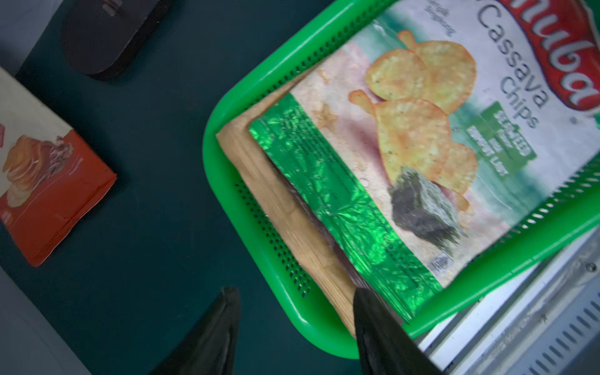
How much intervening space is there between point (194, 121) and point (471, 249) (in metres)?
0.345

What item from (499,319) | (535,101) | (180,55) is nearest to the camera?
(535,101)

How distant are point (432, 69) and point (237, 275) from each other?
312mm

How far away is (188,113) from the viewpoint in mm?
309

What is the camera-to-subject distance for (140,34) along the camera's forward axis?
0.306 m

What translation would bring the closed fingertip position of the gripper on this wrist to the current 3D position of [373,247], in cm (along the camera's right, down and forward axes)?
(5.9, -0.4, 6.6)

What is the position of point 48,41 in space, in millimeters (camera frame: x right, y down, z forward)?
(-402, -213, 338)

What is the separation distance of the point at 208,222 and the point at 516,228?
1.116 ft

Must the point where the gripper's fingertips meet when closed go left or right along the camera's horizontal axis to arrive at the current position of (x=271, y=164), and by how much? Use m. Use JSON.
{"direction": "left", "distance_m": 0.021}

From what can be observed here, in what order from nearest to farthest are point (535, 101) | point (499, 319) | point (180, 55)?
point (535, 101), point (499, 319), point (180, 55)

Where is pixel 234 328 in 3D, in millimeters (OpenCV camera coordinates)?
(-26, 56, 86)

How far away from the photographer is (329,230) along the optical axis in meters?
0.163

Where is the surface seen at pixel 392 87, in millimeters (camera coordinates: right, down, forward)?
(76, -70, 166)

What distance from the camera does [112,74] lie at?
0.313 metres

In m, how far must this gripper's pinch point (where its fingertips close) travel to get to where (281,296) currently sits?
0.107

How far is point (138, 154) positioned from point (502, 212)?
17.02 inches

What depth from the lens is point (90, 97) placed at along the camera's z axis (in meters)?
0.328

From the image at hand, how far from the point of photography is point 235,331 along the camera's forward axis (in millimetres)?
87

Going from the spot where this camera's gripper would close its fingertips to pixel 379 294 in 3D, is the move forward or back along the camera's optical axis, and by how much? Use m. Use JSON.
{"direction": "forward", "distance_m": 0.066}

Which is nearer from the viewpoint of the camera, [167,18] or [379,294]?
[379,294]

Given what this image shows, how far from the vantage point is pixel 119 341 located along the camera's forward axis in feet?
1.044

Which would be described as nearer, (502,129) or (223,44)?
(502,129)

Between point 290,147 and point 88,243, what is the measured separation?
0.377 meters

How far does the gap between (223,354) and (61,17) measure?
53.2 cm

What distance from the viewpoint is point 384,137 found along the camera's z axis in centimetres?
16.3

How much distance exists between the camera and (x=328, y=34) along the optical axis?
0.199 m

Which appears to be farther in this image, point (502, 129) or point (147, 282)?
point (147, 282)
